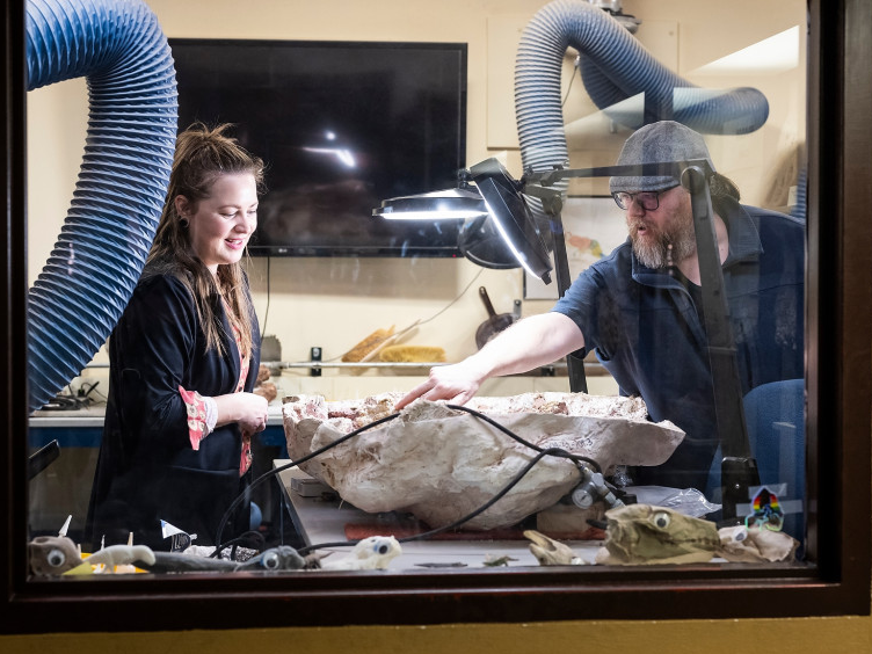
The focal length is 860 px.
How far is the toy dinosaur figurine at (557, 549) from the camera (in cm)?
154.6
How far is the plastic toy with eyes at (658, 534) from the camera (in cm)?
153.9
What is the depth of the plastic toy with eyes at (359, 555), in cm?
150.9
